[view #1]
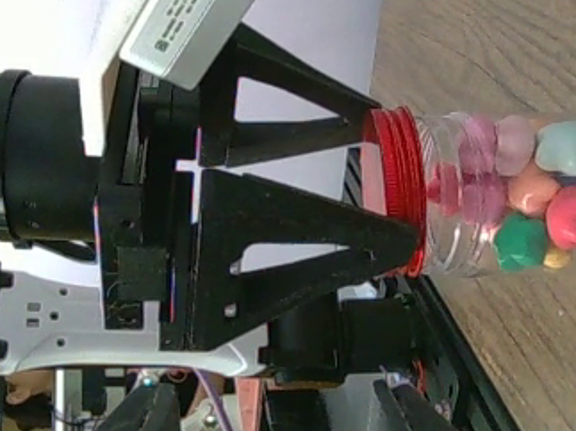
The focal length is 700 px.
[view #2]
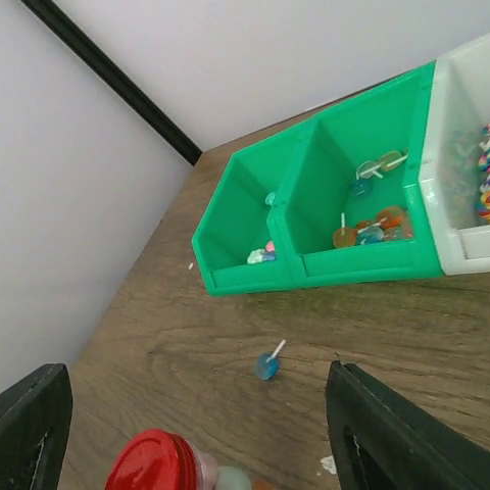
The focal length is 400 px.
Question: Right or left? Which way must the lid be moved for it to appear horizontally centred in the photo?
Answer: right

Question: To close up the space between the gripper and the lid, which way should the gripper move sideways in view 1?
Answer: right

